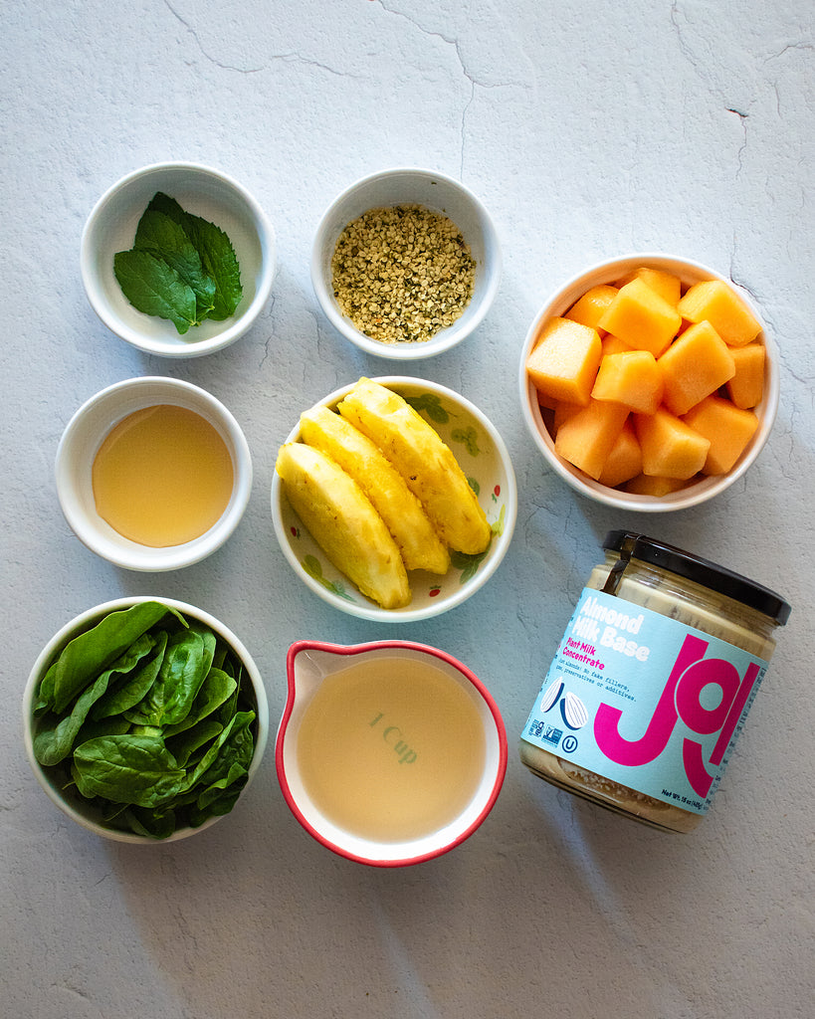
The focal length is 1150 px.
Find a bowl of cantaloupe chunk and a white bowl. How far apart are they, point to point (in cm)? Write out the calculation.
Bowl of cantaloupe chunk: pixel (648, 382), depth ≈ 48.3 cm
White bowl: pixel (577, 475), depth ≈ 50.4 cm
Difference across the image ≈ 4.6 cm
Depth difference = 50.4 - 48.3 = 2.1 cm
Straight-line distance = √(difference across the image² + depth difference²) = √(4.6² + 2.1²) = 5.1 cm
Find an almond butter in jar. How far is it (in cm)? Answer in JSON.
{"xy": [652, 682], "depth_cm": 46.4}
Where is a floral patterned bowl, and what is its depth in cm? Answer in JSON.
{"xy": [482, 480], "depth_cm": 52.8}
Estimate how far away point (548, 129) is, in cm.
55.1
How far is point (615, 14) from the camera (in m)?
0.553
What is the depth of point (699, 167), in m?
0.553
